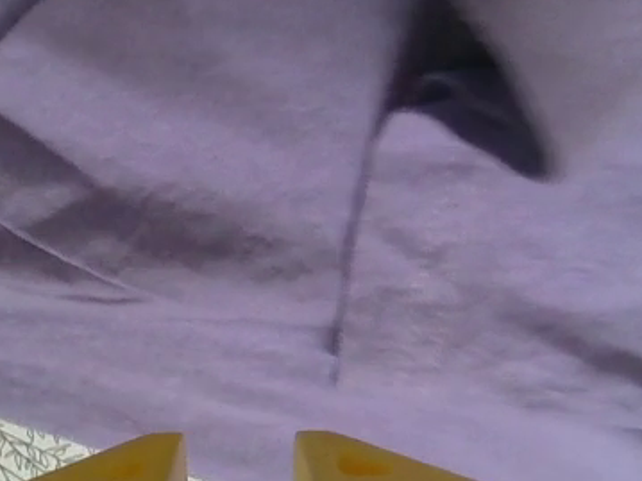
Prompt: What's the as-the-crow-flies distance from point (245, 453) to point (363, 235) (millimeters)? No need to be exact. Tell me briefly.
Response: Straight line: 78 mm.

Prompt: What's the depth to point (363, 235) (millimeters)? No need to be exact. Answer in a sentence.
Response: The camera is 155 mm from point (363, 235).

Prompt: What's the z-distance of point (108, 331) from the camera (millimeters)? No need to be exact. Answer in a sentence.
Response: That's 160 mm.

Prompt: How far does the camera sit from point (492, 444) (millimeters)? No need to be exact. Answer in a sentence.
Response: The depth is 210 mm.

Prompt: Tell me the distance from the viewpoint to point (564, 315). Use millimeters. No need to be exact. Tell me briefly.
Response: Approximately 180 mm.

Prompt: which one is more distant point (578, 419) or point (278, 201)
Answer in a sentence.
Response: I'd go with point (578, 419).

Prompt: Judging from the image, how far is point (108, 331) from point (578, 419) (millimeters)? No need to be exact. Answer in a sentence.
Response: They're about 132 mm apart.

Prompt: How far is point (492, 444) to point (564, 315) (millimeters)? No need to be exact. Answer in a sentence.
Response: It's about 51 mm.

